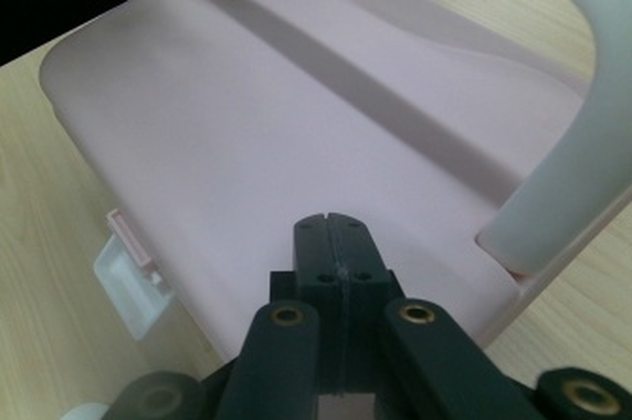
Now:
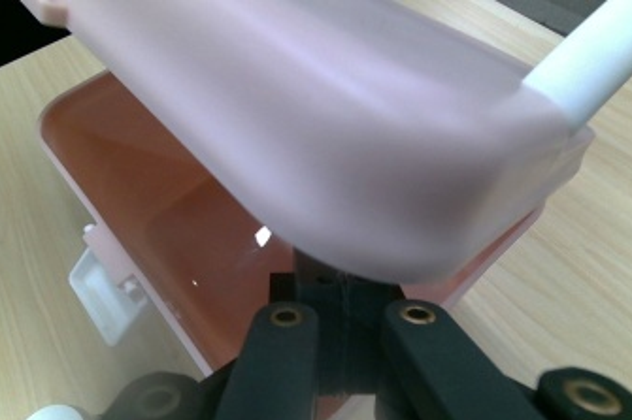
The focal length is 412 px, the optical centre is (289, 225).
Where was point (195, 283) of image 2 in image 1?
hidden
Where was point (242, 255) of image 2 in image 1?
hidden
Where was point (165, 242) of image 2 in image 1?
hidden
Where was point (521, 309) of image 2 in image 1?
[574, 288]
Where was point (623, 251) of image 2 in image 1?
out of view
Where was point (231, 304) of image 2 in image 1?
hidden
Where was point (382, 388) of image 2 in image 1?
on the gripper
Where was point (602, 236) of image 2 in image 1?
out of view
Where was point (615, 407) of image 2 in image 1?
on the gripper
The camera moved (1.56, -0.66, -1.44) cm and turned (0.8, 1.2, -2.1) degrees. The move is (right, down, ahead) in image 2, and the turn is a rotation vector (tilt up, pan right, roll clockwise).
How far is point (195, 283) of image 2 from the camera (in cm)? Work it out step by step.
Match in image 1: hidden, so can't triangulate
Estimated depth ≈ 29.6 cm
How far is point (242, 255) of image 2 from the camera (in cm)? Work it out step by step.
Match in image 1: hidden, so can't triangulate
Estimated depth ≈ 30.4 cm
